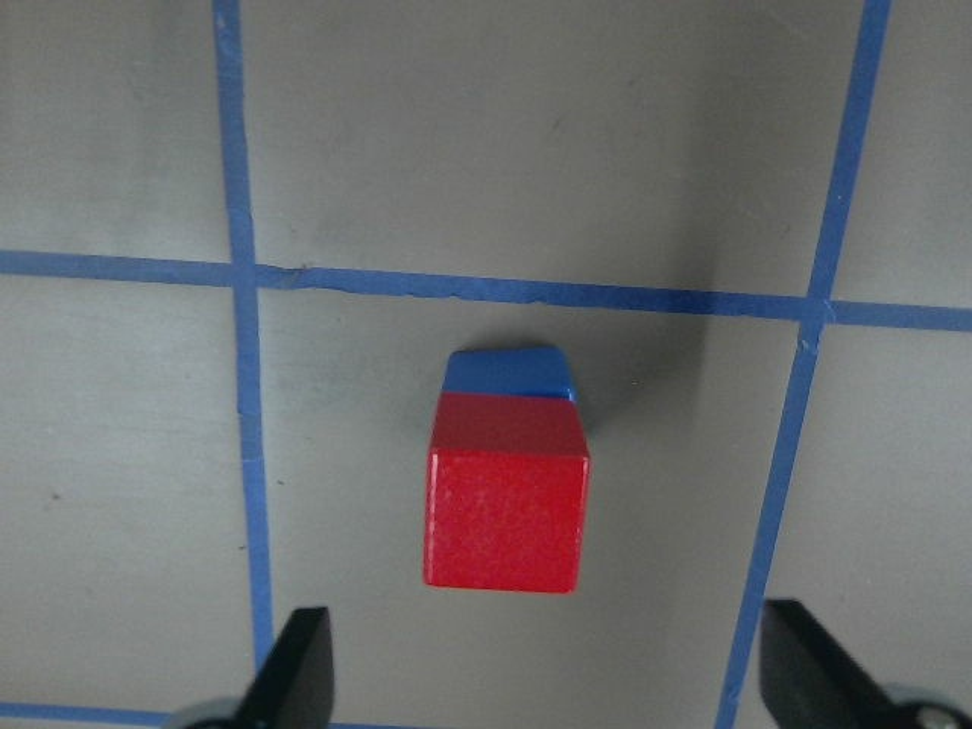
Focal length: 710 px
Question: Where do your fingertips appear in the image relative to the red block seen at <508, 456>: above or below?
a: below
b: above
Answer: a

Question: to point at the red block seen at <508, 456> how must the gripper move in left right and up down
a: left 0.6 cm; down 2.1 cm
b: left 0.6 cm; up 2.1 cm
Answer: b

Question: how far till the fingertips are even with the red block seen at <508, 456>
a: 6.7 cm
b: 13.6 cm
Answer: a

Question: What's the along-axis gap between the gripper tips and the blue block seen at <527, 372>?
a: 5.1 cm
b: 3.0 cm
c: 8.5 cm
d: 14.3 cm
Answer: d

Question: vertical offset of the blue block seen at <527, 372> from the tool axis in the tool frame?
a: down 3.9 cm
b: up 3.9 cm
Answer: b

